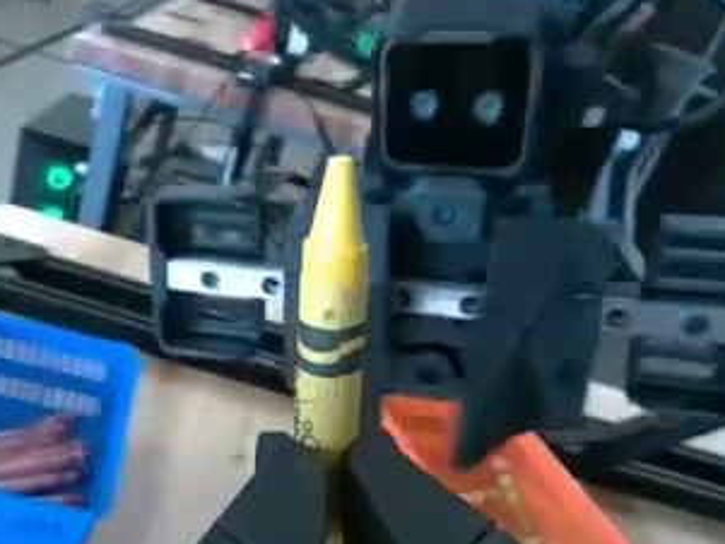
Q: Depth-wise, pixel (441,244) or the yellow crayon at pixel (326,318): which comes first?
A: The yellow crayon at pixel (326,318) is in front.
